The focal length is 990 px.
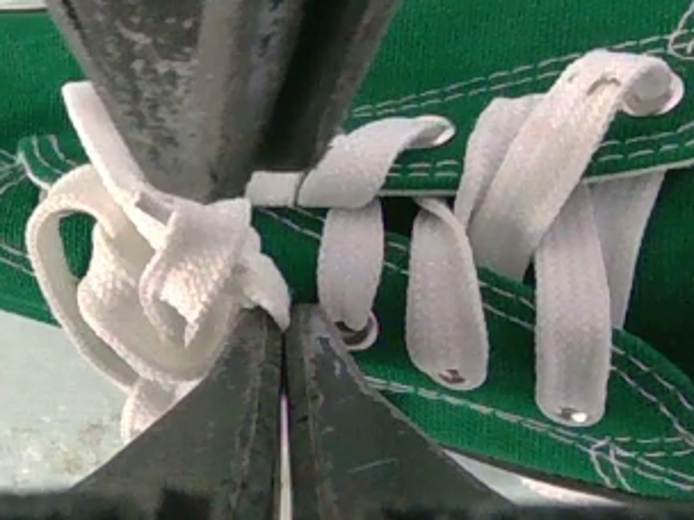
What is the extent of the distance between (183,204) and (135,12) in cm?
5.9

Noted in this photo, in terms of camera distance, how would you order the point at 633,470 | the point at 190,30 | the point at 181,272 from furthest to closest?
the point at 633,470, the point at 181,272, the point at 190,30

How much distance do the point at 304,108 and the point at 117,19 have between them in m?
0.024

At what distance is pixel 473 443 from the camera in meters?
0.160

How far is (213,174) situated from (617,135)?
3.01 inches

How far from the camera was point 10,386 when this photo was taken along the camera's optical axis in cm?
24.0

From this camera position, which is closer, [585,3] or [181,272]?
[181,272]

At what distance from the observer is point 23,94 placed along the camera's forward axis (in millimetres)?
185

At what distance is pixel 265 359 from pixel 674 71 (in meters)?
0.077

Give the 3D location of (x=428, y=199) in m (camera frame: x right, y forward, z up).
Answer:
(0.012, 0.145, 0.009)

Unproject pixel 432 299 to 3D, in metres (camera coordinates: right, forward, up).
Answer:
(0.012, 0.140, -0.005)

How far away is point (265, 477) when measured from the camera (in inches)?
3.41

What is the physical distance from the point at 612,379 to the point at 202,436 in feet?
0.224

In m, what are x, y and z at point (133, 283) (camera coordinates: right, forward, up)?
(-0.029, 0.133, -0.003)

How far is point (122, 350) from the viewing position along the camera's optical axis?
0.442 feet

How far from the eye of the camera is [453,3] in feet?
0.545

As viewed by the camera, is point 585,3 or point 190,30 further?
point 585,3

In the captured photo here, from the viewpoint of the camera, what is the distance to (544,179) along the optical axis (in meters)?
0.139

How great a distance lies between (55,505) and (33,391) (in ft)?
0.702

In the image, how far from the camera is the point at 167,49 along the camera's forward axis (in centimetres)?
7.3

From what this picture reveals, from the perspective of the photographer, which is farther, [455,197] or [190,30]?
[455,197]

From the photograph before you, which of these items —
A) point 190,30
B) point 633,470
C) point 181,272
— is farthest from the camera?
point 633,470

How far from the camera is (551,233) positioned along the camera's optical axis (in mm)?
143
